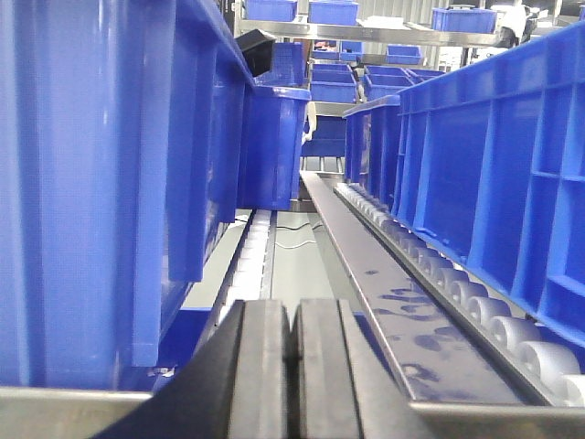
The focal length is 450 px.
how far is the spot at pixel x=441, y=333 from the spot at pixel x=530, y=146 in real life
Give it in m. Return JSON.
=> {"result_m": 0.13}
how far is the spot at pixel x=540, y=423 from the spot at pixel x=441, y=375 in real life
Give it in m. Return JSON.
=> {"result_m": 0.05}
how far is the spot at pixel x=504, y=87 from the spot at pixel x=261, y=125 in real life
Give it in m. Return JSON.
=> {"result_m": 0.35}
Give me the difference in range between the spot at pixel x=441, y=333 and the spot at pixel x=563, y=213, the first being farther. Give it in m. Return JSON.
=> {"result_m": 0.07}
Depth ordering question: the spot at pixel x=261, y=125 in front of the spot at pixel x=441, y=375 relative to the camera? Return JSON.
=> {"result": false}
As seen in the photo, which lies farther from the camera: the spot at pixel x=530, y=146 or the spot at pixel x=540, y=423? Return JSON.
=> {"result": "spot at pixel x=530, y=146"}
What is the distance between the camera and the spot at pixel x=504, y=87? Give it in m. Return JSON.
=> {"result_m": 0.30}
